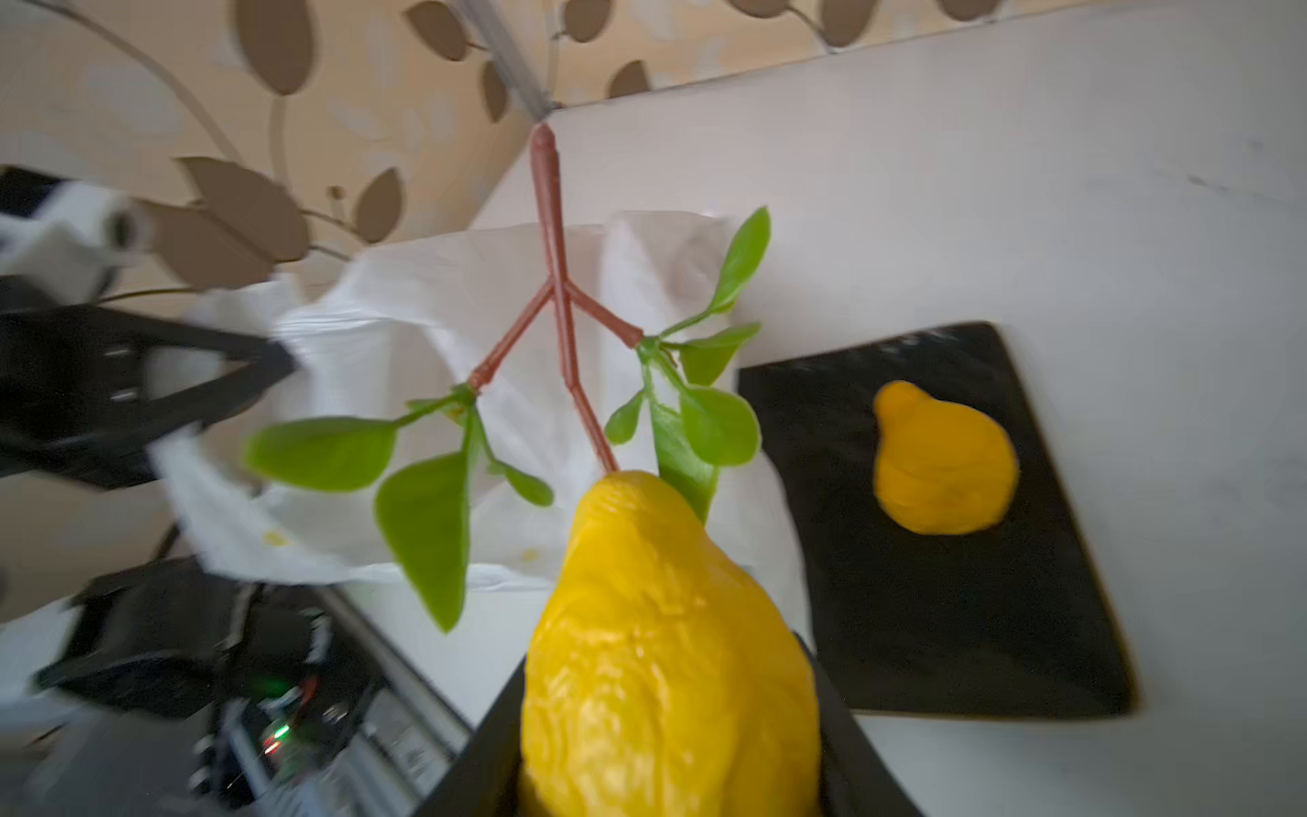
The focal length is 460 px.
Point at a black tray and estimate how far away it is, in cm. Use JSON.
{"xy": [954, 623], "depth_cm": 23.8}
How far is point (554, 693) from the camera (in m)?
0.065
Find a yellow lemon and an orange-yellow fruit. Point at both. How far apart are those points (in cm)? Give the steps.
Yellow lemon: at (672, 673), depth: about 6.1 cm
Orange-yellow fruit: at (943, 460), depth: about 23.5 cm
Gap across the image: about 14.5 cm
Depth gap = 23.5 - 6.1 = 17.4 cm
Straight-line distance = sqrt(gap across the image^2 + depth gap^2) = sqrt(14.5^2 + 17.4^2) = 22.6 cm
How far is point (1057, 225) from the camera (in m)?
0.327
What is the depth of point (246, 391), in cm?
24.0
